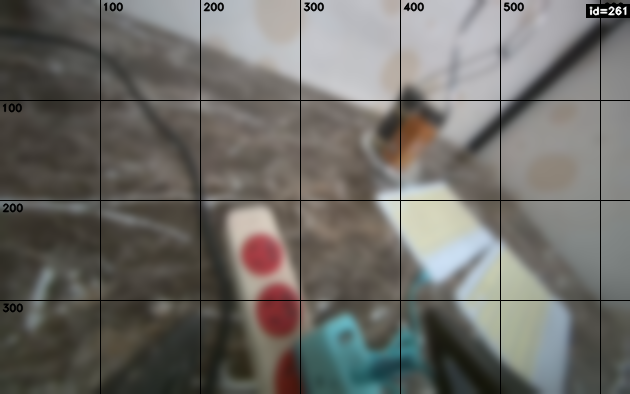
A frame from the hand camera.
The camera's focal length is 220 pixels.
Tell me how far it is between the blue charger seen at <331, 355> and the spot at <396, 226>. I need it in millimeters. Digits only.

251

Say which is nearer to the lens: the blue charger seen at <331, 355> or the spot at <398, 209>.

blue charger seen at <331, 355>

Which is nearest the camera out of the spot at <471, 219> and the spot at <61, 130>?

spot at <61, 130>

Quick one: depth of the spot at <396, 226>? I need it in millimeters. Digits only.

340

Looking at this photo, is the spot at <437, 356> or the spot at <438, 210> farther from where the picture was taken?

spot at <438, 210>

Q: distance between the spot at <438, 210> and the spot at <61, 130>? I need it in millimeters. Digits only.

535

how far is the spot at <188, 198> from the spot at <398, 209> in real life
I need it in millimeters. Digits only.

307

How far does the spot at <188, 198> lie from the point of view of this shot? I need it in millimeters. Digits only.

233

